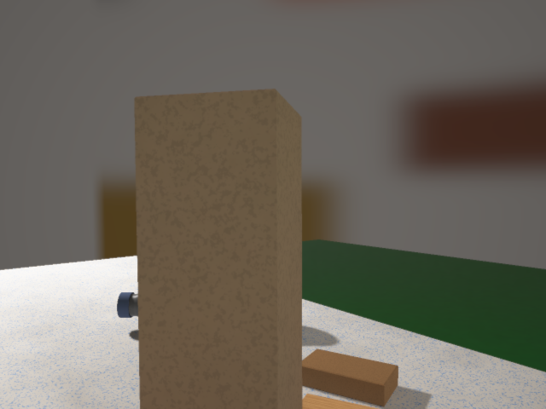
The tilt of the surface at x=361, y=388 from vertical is 0 deg.
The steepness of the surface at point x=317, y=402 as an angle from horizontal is 0 deg.
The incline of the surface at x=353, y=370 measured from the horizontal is 0 deg.
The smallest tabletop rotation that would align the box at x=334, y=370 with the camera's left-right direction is 31 deg.
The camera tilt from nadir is 88 deg.
